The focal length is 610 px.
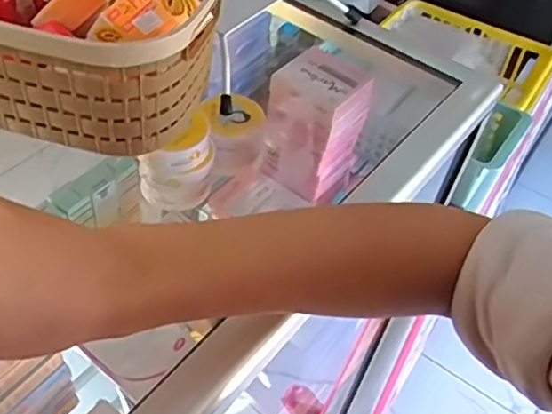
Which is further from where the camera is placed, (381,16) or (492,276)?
(381,16)

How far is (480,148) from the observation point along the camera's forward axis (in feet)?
2.680

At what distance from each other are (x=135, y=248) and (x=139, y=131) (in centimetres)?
15.1

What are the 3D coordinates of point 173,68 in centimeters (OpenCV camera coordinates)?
(-6.6, -8.9, 38.6)

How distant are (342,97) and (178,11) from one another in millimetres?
227

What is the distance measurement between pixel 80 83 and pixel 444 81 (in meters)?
0.319

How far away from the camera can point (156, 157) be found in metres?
0.641

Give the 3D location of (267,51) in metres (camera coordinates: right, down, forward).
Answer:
(-0.012, -0.208, 0.802)

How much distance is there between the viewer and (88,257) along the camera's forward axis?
0.859ft

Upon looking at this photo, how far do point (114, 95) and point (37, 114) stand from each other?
6.1 centimetres

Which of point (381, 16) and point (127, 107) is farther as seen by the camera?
point (381, 16)

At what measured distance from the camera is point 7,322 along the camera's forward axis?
22.5 centimetres

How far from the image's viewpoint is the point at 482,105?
0.562 m

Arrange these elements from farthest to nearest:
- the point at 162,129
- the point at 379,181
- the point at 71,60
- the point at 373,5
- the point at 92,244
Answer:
the point at 373,5, the point at 379,181, the point at 162,129, the point at 71,60, the point at 92,244

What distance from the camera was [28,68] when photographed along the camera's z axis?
14.63 inches

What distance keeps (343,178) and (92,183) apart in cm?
28.1

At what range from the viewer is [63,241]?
0.833ft

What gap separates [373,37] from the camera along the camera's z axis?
0.564 metres

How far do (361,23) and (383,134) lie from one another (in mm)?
215

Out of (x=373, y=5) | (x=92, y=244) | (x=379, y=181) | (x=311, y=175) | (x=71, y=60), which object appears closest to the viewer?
(x=92, y=244)

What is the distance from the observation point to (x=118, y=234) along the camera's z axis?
0.275 m

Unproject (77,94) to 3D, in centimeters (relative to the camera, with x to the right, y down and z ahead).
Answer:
(-12.5, -7.1, 37.9)

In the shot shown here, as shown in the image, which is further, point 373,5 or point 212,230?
point 373,5
